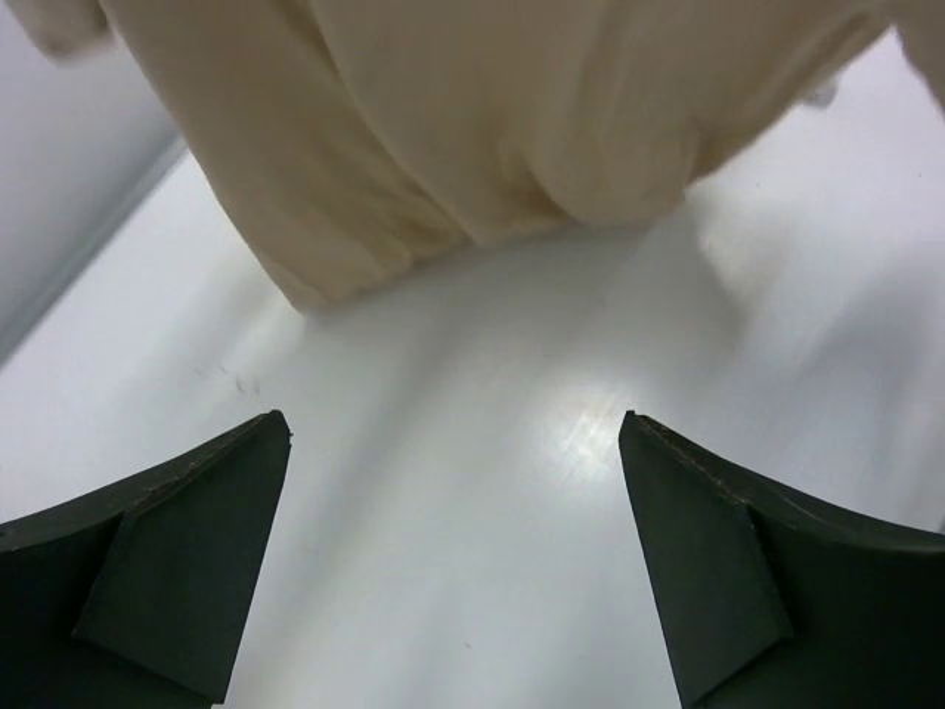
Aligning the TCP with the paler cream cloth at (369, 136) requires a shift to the left.
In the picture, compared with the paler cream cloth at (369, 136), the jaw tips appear lower.
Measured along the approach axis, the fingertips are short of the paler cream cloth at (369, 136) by 24.4 cm.
